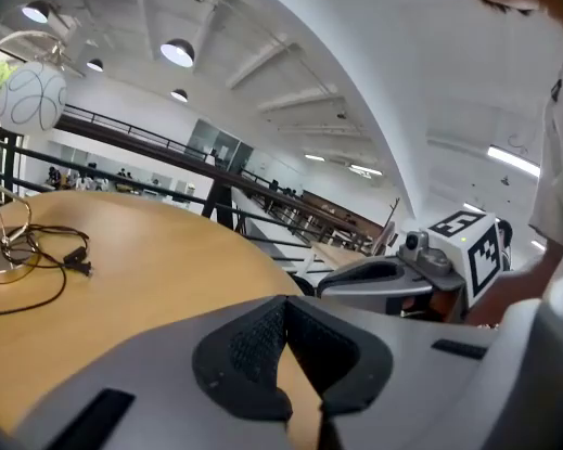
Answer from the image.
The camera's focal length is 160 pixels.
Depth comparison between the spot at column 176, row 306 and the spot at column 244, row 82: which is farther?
spot at column 244, row 82
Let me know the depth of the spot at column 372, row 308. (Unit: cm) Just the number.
12.7
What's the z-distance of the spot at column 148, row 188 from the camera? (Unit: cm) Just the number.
77.3
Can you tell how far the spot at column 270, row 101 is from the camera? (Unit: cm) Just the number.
452.4
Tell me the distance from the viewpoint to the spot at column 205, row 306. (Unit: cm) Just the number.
33.9
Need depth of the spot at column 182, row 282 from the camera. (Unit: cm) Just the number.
36.5
